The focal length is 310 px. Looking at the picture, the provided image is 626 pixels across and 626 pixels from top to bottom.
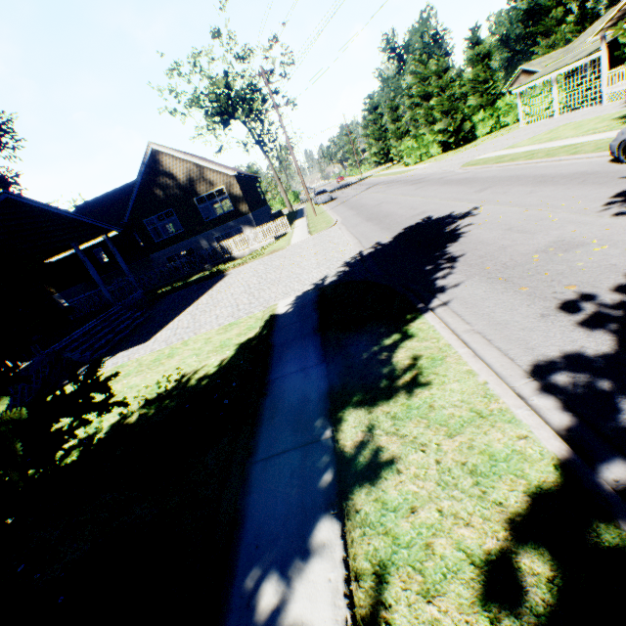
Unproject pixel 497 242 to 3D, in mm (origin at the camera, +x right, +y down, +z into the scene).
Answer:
(4508, -1734, 7652)

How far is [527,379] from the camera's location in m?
3.69

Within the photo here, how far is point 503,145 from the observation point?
24.5 meters

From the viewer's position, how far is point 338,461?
11.5 ft

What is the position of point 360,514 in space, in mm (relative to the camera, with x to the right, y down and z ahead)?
(437, 1860, 2883)

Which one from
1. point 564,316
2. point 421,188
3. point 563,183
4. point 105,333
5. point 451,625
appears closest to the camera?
point 451,625

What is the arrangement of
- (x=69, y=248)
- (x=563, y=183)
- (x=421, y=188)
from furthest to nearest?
(x=421, y=188) → (x=69, y=248) → (x=563, y=183)

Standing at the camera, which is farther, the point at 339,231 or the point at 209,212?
the point at 209,212

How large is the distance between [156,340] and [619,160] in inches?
630

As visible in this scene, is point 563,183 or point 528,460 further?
point 563,183

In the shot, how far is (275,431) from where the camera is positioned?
4.36 meters

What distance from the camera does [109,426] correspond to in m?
6.65

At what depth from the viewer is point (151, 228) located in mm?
27906

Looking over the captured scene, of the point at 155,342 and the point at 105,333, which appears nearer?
the point at 155,342

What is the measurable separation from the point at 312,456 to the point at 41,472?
2630mm

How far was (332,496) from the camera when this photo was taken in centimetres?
316

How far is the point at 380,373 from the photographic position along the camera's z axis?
464 cm

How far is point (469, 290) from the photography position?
20.0ft

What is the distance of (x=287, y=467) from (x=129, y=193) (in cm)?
3981

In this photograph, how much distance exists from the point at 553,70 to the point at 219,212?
2271 inches

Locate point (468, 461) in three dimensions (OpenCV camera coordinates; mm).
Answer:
(1464, 1399, 2955)

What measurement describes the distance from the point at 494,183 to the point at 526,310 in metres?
11.3

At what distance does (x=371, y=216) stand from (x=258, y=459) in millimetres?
16017
